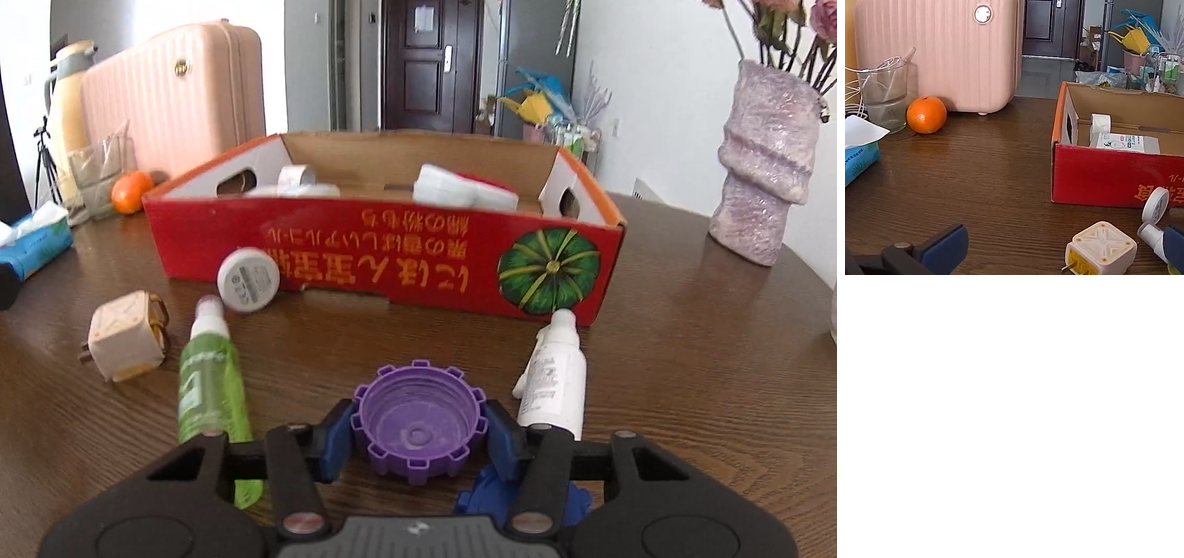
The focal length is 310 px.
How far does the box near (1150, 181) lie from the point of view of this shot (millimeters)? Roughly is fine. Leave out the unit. 284
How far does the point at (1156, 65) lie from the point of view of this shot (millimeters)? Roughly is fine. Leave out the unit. 1859
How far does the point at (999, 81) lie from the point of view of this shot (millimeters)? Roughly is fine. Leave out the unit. 498
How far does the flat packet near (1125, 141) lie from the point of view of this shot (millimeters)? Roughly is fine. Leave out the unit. 354
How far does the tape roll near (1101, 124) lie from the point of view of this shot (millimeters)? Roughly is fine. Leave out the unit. 415
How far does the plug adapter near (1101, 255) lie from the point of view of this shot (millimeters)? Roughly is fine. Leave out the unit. 209
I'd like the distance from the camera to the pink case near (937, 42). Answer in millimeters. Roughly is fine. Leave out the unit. 481
